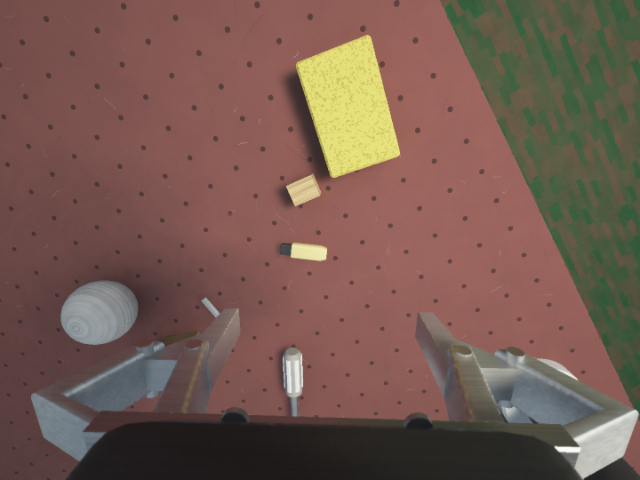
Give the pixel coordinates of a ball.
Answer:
(99, 312)

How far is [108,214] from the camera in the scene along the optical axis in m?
0.327

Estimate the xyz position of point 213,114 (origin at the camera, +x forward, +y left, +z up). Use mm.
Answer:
(294, 104, 123)

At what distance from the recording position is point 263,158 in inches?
11.92

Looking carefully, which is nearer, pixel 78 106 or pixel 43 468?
pixel 78 106

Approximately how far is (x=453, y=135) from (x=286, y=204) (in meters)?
0.177

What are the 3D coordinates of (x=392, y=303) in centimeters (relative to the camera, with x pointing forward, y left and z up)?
(33.9, -8.2, -7.2)

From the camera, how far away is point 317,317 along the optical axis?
0.349 m

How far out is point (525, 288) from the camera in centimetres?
32.6

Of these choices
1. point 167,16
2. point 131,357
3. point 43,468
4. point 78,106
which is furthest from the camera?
point 43,468

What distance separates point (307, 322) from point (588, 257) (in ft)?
4.103

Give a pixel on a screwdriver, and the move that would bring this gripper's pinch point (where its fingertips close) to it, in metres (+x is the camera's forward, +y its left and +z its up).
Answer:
(292,377), offset (0.230, 0.034, -0.126)

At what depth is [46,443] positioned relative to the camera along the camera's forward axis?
1.394 ft

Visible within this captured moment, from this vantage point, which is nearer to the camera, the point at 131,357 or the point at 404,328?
the point at 131,357

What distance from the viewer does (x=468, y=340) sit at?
1.138ft

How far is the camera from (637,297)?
113.4 centimetres

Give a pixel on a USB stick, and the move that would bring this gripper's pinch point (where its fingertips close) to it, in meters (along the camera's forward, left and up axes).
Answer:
(304, 251), offset (0.199, 0.019, 0.021)

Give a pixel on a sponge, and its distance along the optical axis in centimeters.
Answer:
[348, 107], 25.9 centimeters

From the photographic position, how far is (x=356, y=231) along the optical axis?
31.9 centimetres

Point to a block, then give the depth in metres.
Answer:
(303, 189), 0.285 metres

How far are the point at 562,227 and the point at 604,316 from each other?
422 mm

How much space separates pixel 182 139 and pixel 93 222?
14.1 centimetres
